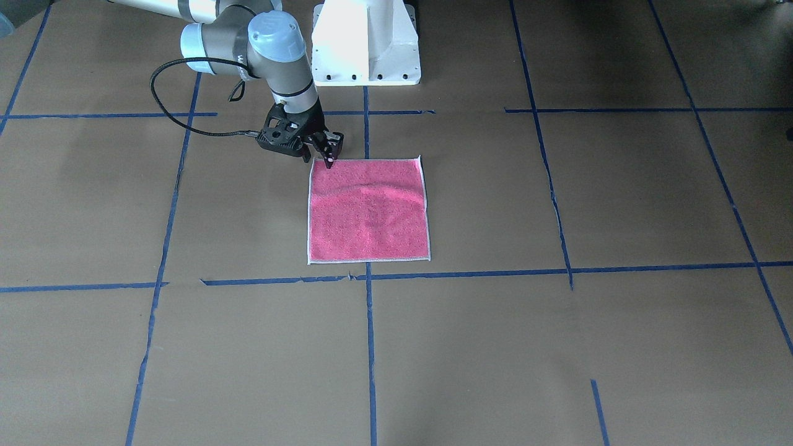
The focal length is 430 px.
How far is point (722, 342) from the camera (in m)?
0.812
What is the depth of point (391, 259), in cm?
84.7
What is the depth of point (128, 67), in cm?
101.8
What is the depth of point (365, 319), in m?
0.804
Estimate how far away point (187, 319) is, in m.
0.783
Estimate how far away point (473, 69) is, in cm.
107.0
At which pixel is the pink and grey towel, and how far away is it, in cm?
(360, 210), 88.7 cm
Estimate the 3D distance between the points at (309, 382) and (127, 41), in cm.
94.5
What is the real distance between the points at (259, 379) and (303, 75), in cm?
52.3
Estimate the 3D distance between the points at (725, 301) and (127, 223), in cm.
119.8
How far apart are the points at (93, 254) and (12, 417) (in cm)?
29.3
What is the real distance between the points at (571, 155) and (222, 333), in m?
0.823
